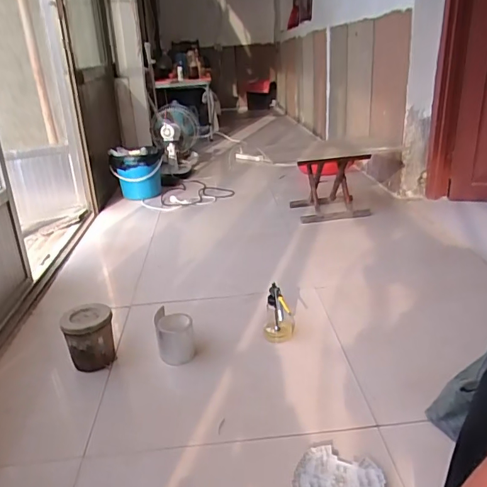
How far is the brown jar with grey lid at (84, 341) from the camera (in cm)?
115.3
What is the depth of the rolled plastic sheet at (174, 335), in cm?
122.1
